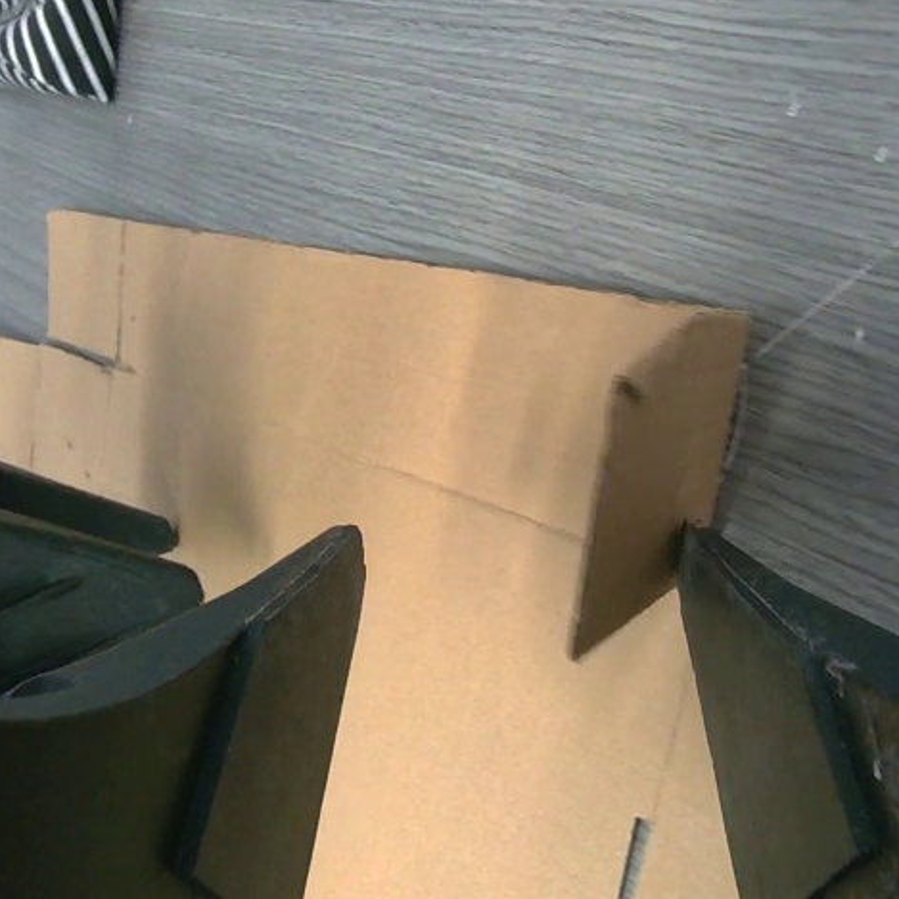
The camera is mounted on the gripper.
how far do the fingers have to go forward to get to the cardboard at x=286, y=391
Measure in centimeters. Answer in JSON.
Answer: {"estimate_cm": 8.8}
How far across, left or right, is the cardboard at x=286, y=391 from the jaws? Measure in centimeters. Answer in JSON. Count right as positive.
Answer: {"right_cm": -7.5}
